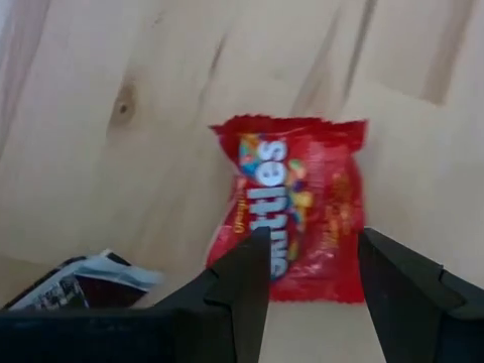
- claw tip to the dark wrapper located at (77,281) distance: 9 cm.
